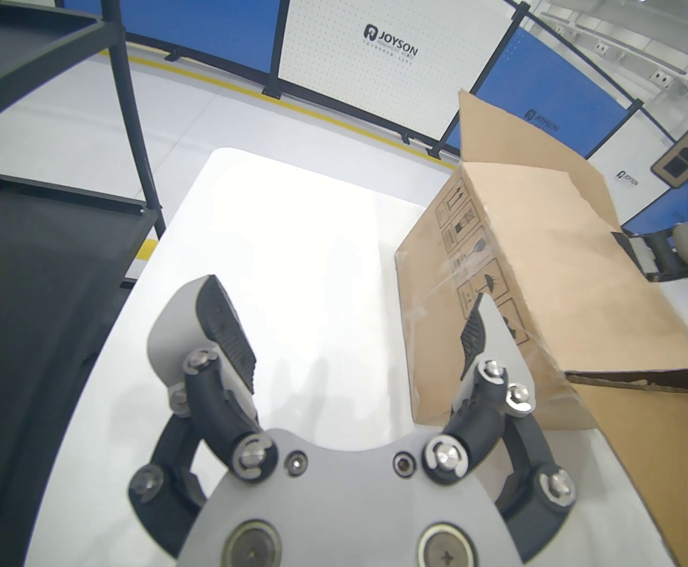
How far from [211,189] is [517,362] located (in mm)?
383

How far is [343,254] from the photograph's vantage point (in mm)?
360

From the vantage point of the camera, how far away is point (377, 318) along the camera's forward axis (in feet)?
1.052

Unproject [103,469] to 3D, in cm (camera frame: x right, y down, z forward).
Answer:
(-17.4, 13.1, 16.4)

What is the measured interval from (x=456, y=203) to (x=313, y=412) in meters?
0.255

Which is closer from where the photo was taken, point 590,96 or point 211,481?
point 211,481

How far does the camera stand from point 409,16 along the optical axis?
1.613m

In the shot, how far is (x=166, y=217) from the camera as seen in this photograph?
1.038 m

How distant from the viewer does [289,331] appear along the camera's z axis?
271mm

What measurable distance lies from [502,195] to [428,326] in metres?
0.148

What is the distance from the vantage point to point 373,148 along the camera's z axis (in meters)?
2.044

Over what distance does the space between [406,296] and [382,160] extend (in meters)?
1.923

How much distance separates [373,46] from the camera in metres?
1.761

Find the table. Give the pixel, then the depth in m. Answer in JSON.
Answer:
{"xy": [300, 242], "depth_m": 0.344}

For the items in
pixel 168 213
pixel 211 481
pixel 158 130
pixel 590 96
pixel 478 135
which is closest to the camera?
pixel 211 481

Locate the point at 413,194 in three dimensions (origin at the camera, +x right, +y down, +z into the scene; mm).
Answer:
(447, -641, 1847)

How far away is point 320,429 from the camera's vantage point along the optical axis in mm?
229

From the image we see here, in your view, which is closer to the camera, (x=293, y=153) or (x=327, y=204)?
(x=327, y=204)
